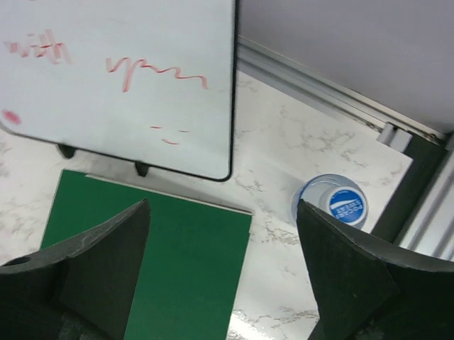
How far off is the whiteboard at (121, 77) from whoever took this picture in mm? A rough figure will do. 328 mm
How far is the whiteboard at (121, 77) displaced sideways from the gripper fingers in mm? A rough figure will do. 120 mm left
